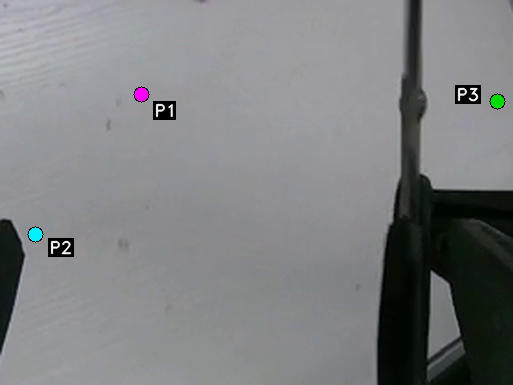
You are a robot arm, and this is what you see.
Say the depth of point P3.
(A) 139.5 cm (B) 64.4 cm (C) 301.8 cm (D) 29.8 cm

B

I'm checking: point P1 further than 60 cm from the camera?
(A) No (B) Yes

A

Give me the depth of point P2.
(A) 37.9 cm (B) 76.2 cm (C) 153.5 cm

A

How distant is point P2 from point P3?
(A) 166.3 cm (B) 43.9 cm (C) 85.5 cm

B

